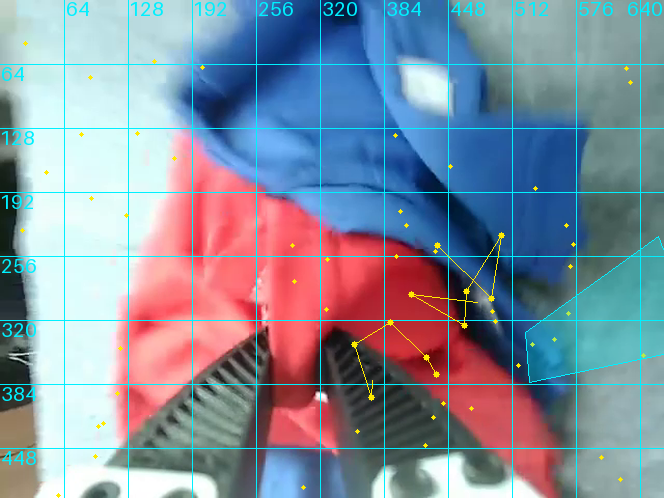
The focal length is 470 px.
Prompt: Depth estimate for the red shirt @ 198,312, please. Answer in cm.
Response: 17.7 centimetres.

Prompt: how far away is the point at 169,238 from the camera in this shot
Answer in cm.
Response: 17.9 centimetres.

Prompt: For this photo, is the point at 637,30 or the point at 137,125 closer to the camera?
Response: The point at 637,30.

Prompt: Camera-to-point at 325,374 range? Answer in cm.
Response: 12.2 centimetres.

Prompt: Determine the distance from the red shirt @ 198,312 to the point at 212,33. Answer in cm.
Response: 15.5 centimetres.

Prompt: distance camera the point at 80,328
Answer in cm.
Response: 31.1 centimetres.

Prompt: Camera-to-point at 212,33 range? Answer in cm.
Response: 24.7 centimetres.

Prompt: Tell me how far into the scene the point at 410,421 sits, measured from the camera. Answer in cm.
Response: 9.1 centimetres.

